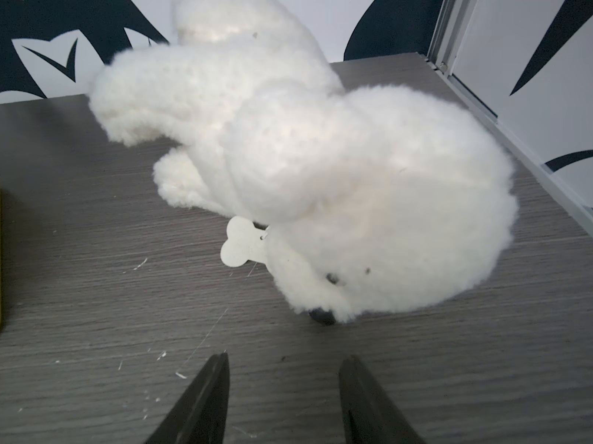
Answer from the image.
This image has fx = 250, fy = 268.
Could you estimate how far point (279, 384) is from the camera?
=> 138 millimetres
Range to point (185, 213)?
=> 219 millimetres
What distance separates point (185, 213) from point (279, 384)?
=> 151 millimetres
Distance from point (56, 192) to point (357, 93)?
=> 312 millimetres
